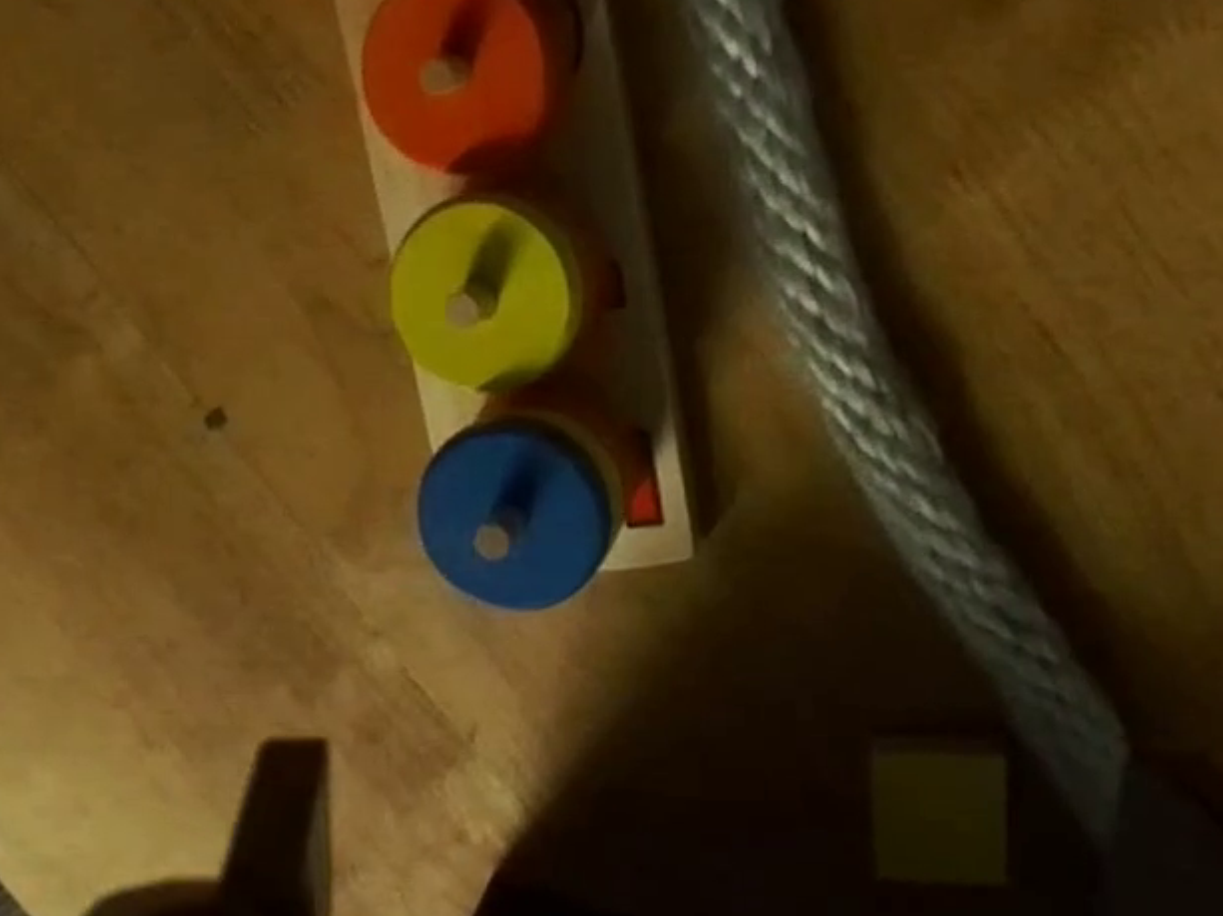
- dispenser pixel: not in frame
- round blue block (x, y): (531, 505)
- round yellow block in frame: Y
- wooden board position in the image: (655, 547)
